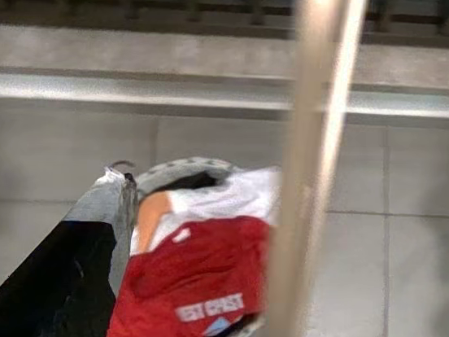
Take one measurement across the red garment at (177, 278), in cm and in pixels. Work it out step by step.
Real size: about 17.2 cm
Endpoints: (157, 246), (208, 327)
Size in the image = sqrt((208 - 157)^2 + (327 - 246)^2) = 96 px
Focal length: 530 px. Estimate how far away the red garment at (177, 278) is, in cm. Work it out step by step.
Distance from the camera = focal length * real size / size in the image = 530 * 17.2 / 96 = 95.0 cm
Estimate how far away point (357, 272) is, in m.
1.288
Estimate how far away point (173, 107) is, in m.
1.305
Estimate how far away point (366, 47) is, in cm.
109.7
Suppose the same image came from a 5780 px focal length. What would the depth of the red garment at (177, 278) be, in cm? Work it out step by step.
Distance from the camera = focal length * real size / size in the image = 5780 * 17.2 / 96 = 1035.6 cm
